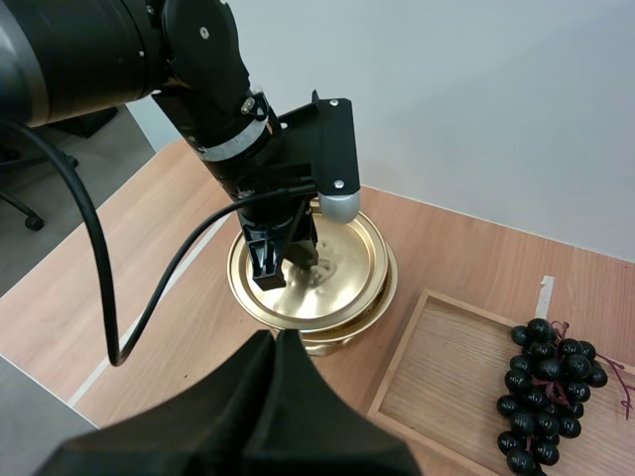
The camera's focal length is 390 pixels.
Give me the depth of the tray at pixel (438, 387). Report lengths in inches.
Approximately 15.6 inches.
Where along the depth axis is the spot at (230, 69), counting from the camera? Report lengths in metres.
Approximately 0.238 metres.
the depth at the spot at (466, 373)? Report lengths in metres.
Approximately 0.402 metres.
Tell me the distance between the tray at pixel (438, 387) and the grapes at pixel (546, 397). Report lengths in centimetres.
Approximately 9.8 centimetres.
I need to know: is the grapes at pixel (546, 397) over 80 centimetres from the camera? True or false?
False.
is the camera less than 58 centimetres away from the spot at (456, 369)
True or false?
True.
